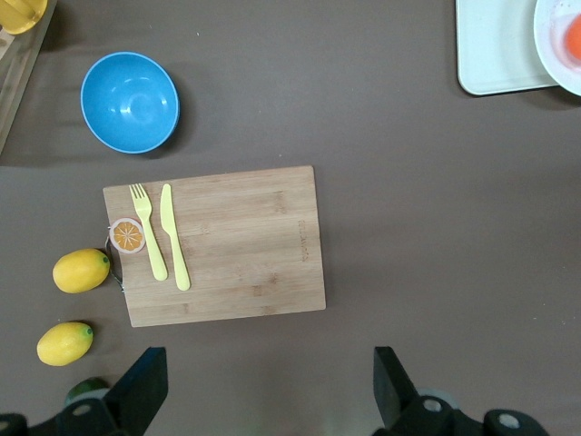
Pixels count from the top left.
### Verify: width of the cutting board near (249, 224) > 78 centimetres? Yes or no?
No.

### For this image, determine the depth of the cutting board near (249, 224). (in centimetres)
55.7

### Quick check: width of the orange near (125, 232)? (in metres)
0.054

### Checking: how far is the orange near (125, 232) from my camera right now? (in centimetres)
55.3

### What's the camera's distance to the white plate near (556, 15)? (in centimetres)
51.6

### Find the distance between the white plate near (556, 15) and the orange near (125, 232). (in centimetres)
72.6

